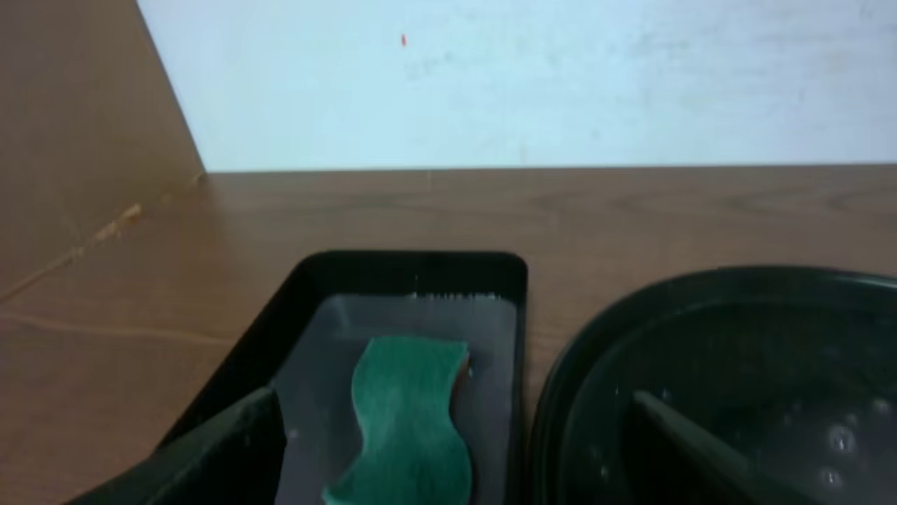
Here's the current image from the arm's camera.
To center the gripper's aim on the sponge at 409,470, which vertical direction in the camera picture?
down
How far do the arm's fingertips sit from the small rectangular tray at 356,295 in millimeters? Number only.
315
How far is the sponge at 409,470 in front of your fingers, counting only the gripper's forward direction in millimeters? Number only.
82
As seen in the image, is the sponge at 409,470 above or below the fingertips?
below
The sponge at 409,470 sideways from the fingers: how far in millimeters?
20 to the left
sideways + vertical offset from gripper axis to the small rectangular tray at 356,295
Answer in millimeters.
83 to the left, 137 down
